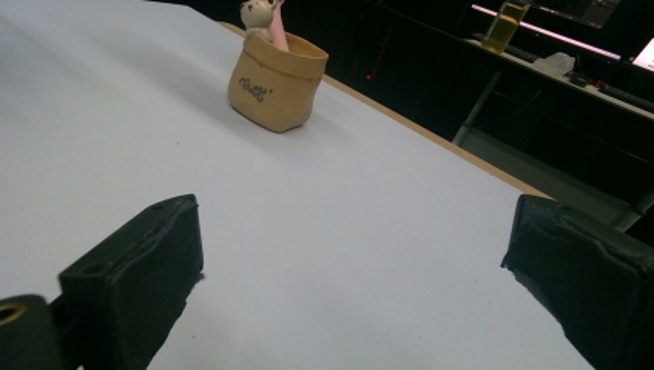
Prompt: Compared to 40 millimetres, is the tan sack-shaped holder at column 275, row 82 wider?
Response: yes

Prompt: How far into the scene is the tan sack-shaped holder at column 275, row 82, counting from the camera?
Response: 29.6 centimetres

